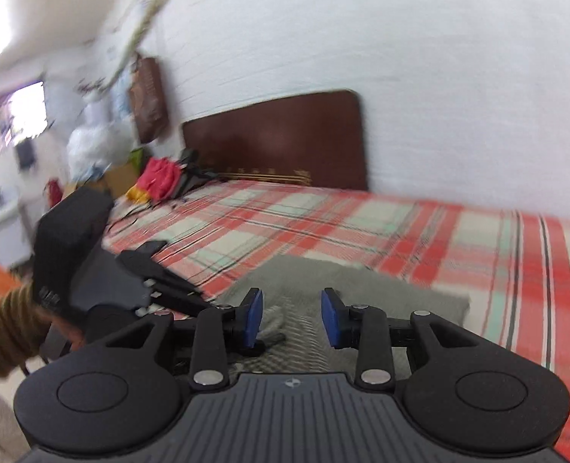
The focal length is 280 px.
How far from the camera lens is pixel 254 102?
779mm

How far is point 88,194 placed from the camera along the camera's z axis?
0.178 m

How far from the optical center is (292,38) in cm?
59.3

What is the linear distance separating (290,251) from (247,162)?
0.521 meters

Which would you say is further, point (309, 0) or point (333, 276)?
point (309, 0)

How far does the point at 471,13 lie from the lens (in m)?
0.313

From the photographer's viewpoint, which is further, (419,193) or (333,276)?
(419,193)

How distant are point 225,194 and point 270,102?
0.291 m

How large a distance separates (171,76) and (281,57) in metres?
0.630

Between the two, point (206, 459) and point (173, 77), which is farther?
point (173, 77)

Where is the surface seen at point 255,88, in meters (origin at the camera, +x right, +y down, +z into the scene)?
(-0.088, -0.413, 0.748)

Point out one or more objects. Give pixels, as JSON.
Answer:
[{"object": "glaring window", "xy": [26, 108]}]

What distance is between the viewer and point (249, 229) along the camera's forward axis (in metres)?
0.557

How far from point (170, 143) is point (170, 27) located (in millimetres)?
550

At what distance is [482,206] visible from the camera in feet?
1.570

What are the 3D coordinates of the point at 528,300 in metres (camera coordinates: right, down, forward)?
(0.273, 0.080, 0.227)

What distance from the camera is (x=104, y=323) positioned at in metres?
0.152

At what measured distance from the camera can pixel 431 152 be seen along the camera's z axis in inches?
20.21
